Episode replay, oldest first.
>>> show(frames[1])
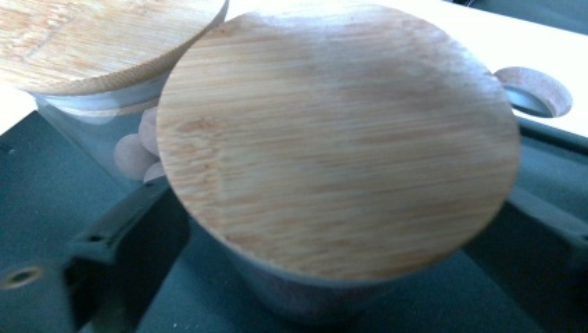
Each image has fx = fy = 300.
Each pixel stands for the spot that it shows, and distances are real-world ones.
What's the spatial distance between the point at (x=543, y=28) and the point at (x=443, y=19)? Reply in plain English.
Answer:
The distance from the point at (x=543, y=28) to the point at (x=443, y=19) is 2.9in.
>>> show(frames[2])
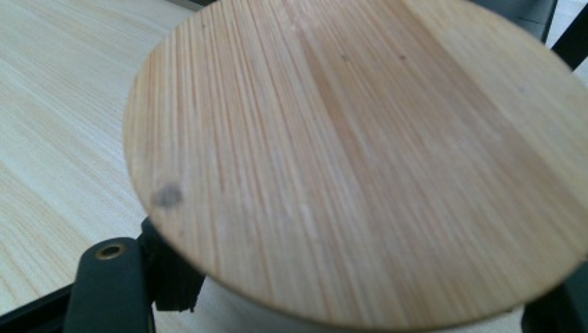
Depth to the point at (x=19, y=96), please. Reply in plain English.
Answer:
Looking through the camera, the point at (x=19, y=96) is about 6.7in away.
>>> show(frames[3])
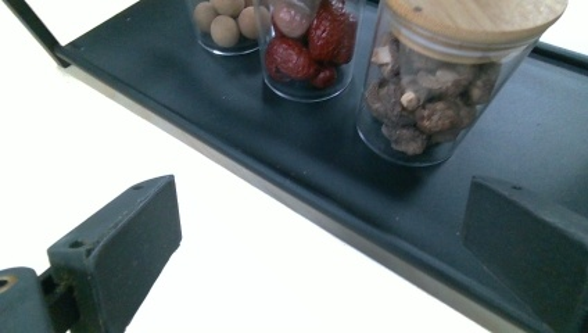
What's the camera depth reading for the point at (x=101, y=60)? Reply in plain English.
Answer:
The point at (x=101, y=60) is at a depth of 9.0in.
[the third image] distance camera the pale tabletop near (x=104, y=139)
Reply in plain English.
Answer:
From the look of it, the pale tabletop near (x=104, y=139) is 7.8in from the camera.
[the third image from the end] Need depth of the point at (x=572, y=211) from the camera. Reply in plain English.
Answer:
The distance between the camera and the point at (x=572, y=211) comes out to 5.5in.
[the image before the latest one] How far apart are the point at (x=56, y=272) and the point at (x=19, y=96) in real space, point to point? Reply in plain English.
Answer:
From the point at (x=56, y=272) to the point at (x=19, y=96) it is 4.6in.
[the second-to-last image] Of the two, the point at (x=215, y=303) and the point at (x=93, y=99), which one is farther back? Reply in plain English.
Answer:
Seen from the camera, of the point at (x=215, y=303) and the point at (x=93, y=99) the further one is the point at (x=93, y=99).
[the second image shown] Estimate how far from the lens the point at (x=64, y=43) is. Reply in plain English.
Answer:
The point at (x=64, y=43) appears at a camera distance of 7.8in.
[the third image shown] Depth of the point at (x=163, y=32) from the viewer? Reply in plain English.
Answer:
From where the picture was taken, the point at (x=163, y=32) is about 9.7in away.
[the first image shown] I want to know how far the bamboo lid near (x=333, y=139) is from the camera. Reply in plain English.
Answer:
The bamboo lid near (x=333, y=139) sits 1.9in from the camera.
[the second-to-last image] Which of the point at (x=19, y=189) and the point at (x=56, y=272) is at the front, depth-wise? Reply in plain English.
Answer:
Out of the point at (x=19, y=189) and the point at (x=56, y=272), closest to the camera is the point at (x=56, y=272).
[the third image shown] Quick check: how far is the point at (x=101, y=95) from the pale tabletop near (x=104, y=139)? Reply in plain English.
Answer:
Measured in 3D, the distance from the point at (x=101, y=95) to the pale tabletop near (x=104, y=139) is 1.8in.
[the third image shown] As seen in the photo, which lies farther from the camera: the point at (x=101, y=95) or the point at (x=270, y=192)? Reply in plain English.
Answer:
For the point at (x=101, y=95) versus the point at (x=270, y=192), the deeper object is the point at (x=101, y=95).
